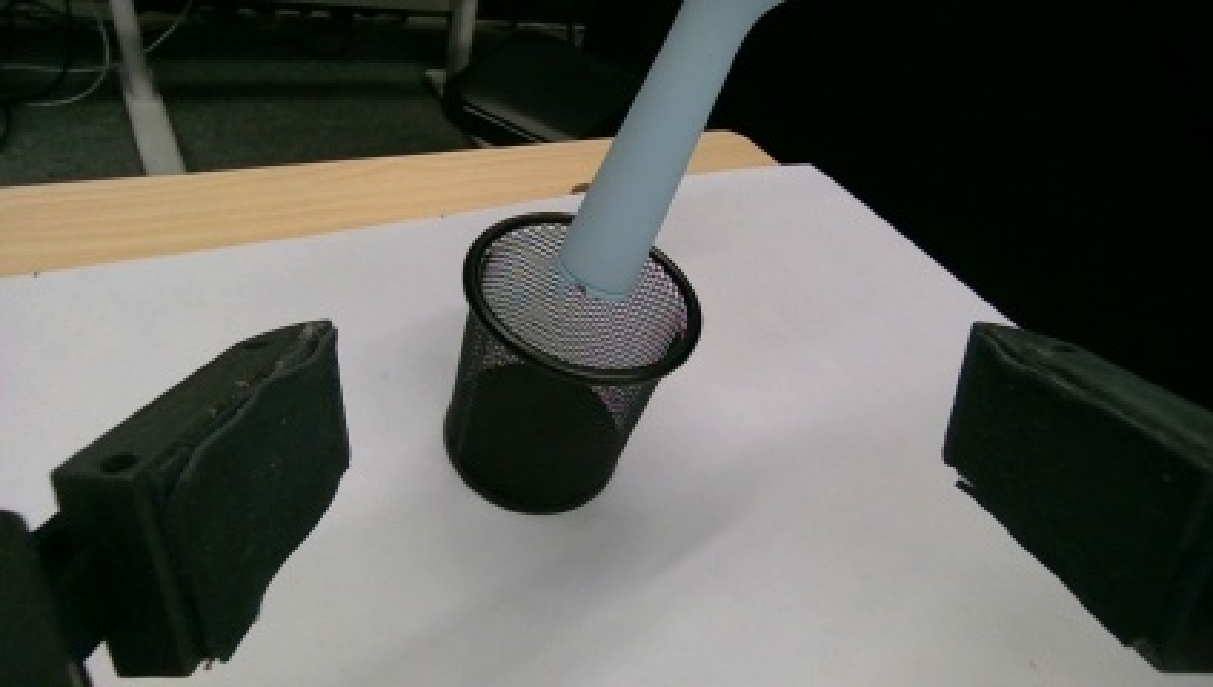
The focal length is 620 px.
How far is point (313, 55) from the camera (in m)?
1.733
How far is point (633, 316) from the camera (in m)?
0.264
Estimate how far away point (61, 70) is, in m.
1.374
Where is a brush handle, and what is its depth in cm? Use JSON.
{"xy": [622, 216], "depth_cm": 20.3}
